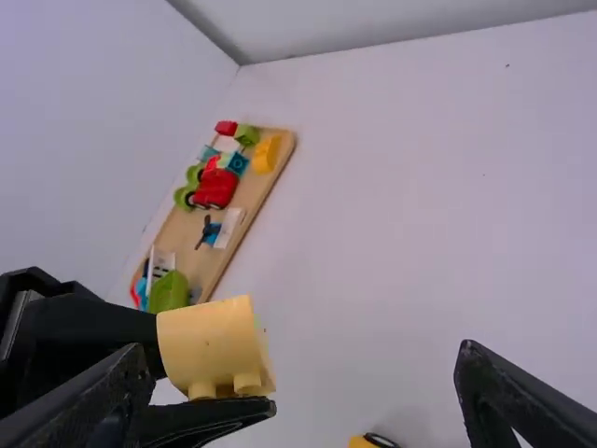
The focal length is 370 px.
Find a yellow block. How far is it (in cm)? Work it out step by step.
Position in the image: (264, 161)
Endpoints: (261, 174), (268, 138)
Size in the image = √((268 - 261)² + (174 - 138)²) = 37 px
Actual size ≈ 5.6 cm
Depth = focal length × actual size / size in the image = 370 × 5.6 / 37 = 56.0 cm
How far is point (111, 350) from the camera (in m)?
0.14
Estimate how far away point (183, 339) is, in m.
0.12
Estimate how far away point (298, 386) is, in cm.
35.1
